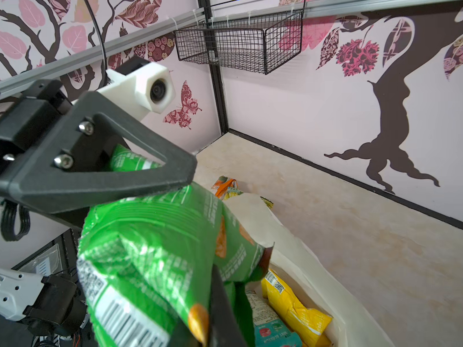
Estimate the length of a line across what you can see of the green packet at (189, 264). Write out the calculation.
Real size ≈ 8.8 cm
Endpoints: (83, 290), (264, 247)
Apparent size = √((264 − 83)² + (290 − 247)²) = 186 px
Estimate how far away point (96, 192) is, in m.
0.090
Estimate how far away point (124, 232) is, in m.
0.072
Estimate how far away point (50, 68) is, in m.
0.492
